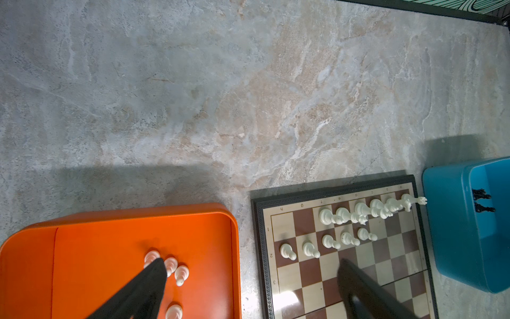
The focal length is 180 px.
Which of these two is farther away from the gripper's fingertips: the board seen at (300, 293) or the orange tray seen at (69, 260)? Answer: orange tray
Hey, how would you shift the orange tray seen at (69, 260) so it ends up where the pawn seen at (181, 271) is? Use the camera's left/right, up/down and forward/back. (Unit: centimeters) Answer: 11.1 right / 2.0 down / 1.7 forward
